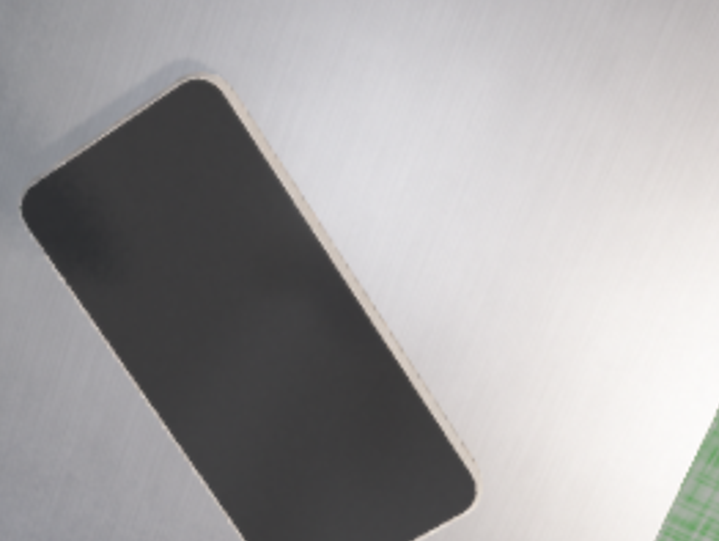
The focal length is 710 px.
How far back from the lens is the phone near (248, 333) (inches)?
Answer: roughly 8.1 inches
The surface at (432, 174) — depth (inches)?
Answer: roughly 7.9 inches
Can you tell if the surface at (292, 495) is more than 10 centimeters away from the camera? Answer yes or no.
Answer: yes
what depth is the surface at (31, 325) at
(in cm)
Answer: roughly 21.8 centimeters
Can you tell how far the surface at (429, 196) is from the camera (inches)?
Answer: roughly 8.0 inches
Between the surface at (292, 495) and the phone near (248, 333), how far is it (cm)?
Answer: roughly 5.1 centimeters
